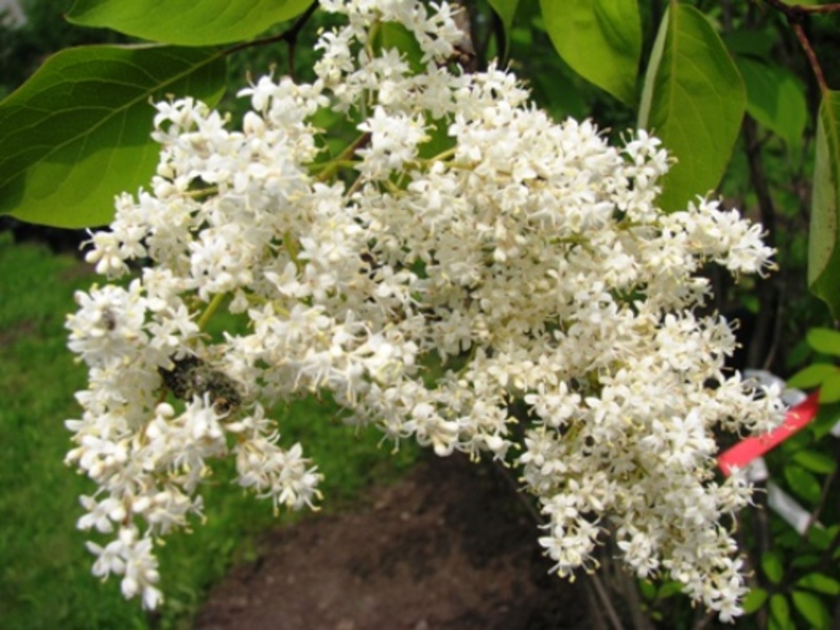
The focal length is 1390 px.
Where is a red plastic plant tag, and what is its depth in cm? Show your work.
Position in the image: (770, 438)
Endpoints: (720, 468), (818, 403)
Span in pixels = sqrt((818 - 720)^2 + (468 - 403)^2) = 118 px
Physical span: about 3.1 cm
Depth = focal length * physical span / span in pixels = 1390 * 3.1 / 118 = 36.5 cm
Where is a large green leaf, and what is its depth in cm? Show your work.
Position in the image: (775, 99)
Endpoints: (747, 57), (801, 143)
Span in pixels = sqrt((801 - 747)^2 + (143 - 57)^2) = 102 px
Physical span: about 3.2 cm
Depth = focal length * physical span / span in pixels = 1390 * 3.2 / 102 = 43.6 cm
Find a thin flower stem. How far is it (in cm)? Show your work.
Position in the image: (343, 158)
Endpoints: (318, 181), (370, 134)
Span in pixels = sqrt((370 - 318)^2 + (181 - 134)^2) = 70 px
Physical span: about 1.5 cm
Depth = focal length * physical span / span in pixels = 1390 * 1.5 / 70 = 29.8 cm
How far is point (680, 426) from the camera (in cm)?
29.9
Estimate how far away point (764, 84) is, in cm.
43.7
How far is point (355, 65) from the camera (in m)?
0.312
